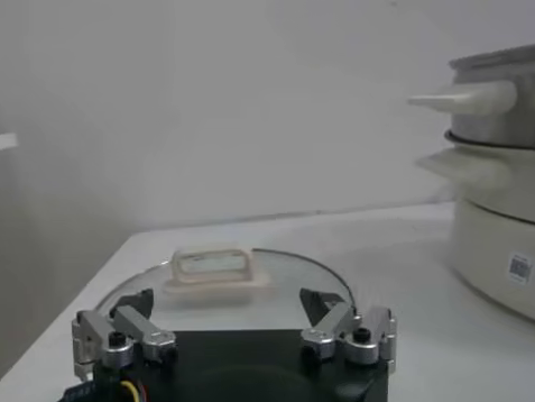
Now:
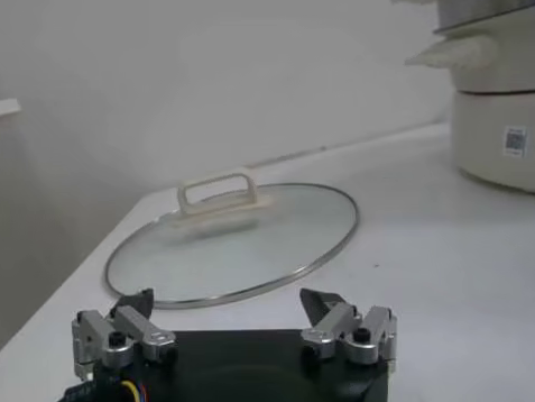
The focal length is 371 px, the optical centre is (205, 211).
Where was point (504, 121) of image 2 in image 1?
[510, 246]
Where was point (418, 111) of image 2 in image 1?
[415, 189]
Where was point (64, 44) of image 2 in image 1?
[71, 75]
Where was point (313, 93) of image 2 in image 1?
[315, 158]
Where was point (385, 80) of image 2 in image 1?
[386, 155]
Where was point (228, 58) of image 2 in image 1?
[234, 113]
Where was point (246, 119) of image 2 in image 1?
[245, 174]
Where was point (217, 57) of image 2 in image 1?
[223, 110]
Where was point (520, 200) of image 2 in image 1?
[519, 324]
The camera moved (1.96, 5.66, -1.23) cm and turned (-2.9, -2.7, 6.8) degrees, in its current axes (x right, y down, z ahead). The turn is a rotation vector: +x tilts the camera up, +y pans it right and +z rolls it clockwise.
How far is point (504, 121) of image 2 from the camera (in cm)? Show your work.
In image 1: (510, 246)
Lens distortion: small
Without the rotation = (510, 246) rotated by (2.9, 2.7, -6.8) degrees = (541, 189)
Disparity in y = 189 - 121 = 68 px
Pixels from centre = 189 - 211 = -22 px
Depth = (focal length × move down - pixels from centre × move ahead) / disparity = (371 × 5.66 - (-22) × (-1.23)) / 68 = (2099.86 - 27.06) / 68 = 2072.8 / 68 = 30.5 cm
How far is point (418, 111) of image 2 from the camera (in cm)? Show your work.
In image 1: (415, 189)
Lens distortion: small
Without the rotation = (415, 189) rotated by (2.9, 2.7, -6.8) degrees = (435, 143)
Disparity in y = 143 - 111 = 32 px
Pixels from centre = 143 - 211 = -68 px
Depth = (focal length × move down - pixels from centre × move ahead) / disparity = (371 × 5.66 - (-68) × (-1.23)) / 32 = (2099.86 - 83.64) / 32 = 2016.22 / 32 = 63.0 cm
